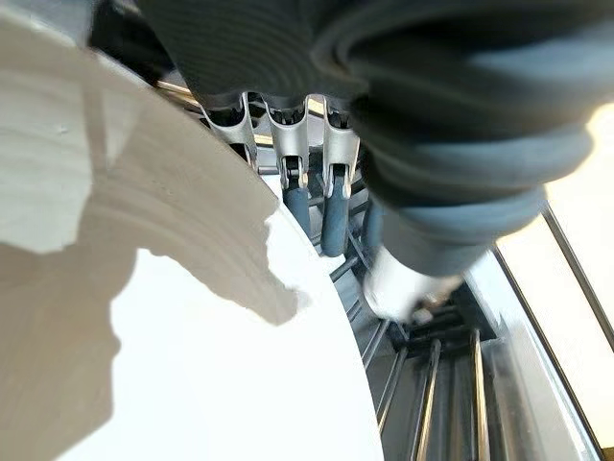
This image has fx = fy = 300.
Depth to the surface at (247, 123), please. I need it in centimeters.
11.5
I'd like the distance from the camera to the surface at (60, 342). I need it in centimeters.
8.8
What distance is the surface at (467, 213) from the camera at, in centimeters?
6.0
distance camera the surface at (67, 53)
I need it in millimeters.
73
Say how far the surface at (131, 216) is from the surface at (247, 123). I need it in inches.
2.1
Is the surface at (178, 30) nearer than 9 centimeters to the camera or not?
yes
